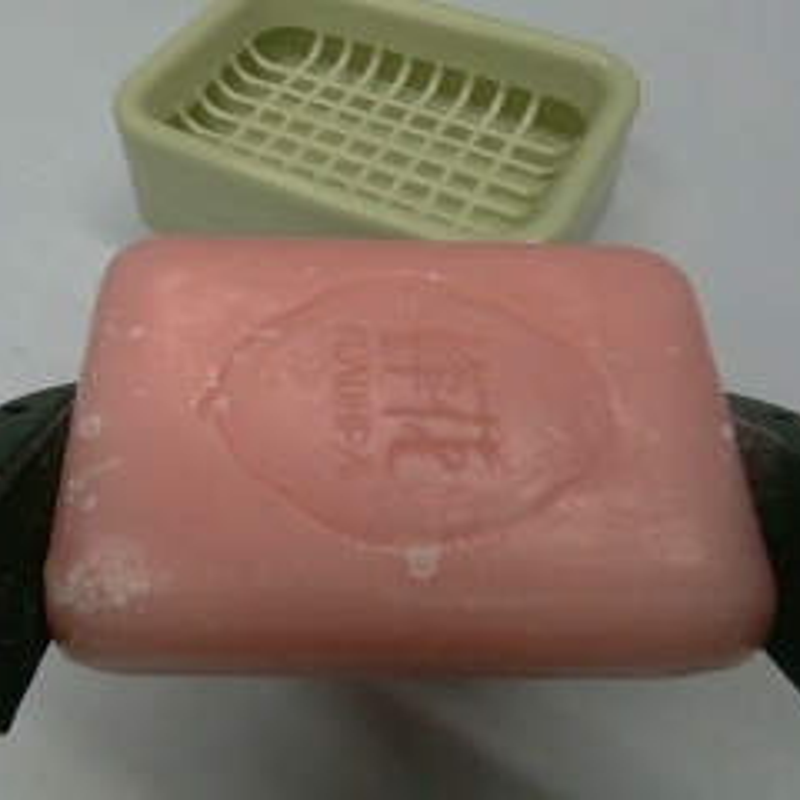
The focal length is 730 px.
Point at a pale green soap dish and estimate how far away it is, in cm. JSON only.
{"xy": [388, 115], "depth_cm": 20.6}
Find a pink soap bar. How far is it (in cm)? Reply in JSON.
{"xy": [405, 455], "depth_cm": 7.4}
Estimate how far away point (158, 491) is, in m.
0.073
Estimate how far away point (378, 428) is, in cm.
7.6
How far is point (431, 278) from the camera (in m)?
0.086
